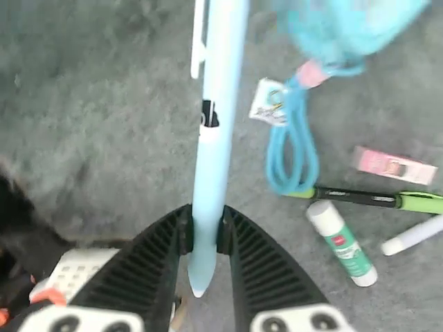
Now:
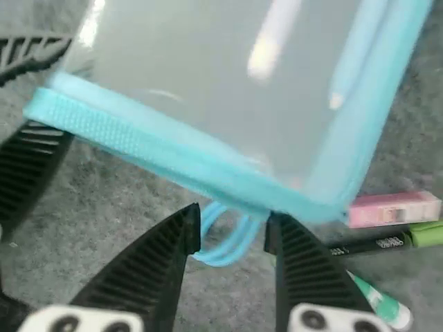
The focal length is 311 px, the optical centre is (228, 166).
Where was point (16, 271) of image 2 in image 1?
[6, 113]
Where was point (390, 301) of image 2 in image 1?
[364, 254]
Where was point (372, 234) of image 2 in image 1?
[369, 187]
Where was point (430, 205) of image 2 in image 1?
[427, 169]
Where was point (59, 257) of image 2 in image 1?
[65, 113]
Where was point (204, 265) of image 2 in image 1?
hidden
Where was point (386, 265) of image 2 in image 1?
[367, 224]
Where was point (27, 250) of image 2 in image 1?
[31, 92]
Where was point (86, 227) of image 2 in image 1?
[110, 88]
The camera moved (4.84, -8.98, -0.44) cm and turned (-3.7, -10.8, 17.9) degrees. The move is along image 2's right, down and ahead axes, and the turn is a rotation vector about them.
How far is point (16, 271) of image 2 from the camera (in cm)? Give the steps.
In image 1: (6, 113)
Lens distortion: small
With the camera's turn undone = (6, 113) rotated by (3.7, 10.8, -17.9) degrees = (76, 155)
Parallax in y = 155 − 271 = -116 px
Pixels from centre = 155 − 166 = -11 px
Depth = (focal length × move down − pixels from centre × move ahead) / parallax = (311 × (-8.98) − (-11) × (-0.44)) / (-116) = (-2792.78 − 4.84) / (-116) = -2797.62 / (-116) = 24.1 cm
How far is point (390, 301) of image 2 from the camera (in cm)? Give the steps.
In image 1: (364, 254)
Lens distortion: small
With the camera's turn undone = (364, 254) rotated by (3.7, 10.8, -17.9) degrees = (459, 182)
Parallax in y = 182 − 301 = -119 px
Pixels from centre = 182 − 166 = 16 px
Depth = (focal length × move down − pixels from centre × move ahead) / parallax = (311 × (-8.98) − 16 × (-0.44)) / (-119) = (-2792.78 − (-7.04)) / (-119) = -2785.74 / (-119) = 23.4 cm
